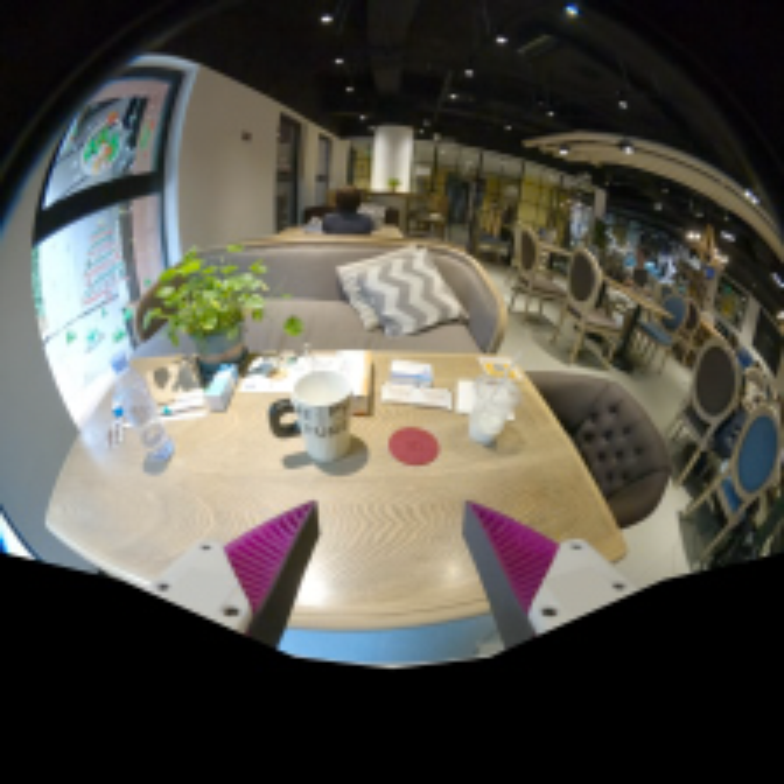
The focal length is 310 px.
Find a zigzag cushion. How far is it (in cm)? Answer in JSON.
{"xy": [397, 288], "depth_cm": 134.8}
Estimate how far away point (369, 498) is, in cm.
44.5
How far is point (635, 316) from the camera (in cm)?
225.3
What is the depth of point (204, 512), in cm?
37.8
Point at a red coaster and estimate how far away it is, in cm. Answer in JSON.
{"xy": [414, 446], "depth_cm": 54.0}
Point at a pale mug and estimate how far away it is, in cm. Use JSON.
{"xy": [320, 418], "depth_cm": 42.4}
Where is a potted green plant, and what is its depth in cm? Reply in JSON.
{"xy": [208, 306], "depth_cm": 53.3}
